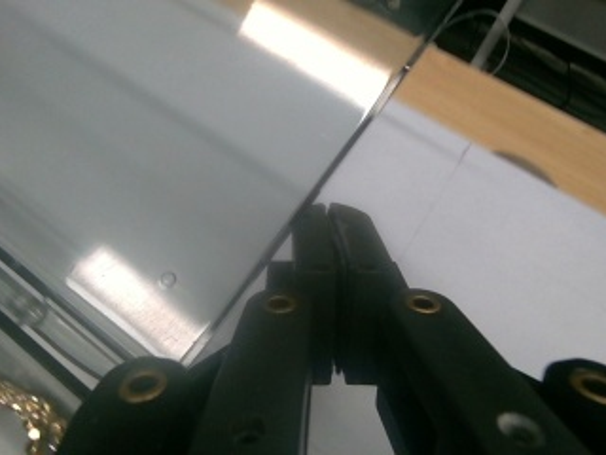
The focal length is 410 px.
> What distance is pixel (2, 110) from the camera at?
0.160m.
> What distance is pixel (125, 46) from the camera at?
0.195m.
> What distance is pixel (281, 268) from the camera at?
0.088m.
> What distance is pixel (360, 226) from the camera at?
0.099m.
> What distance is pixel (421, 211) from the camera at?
0.167m.
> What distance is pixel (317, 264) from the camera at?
0.083m.
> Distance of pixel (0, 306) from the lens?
0.118m.
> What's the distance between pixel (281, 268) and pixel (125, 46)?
0.165m.
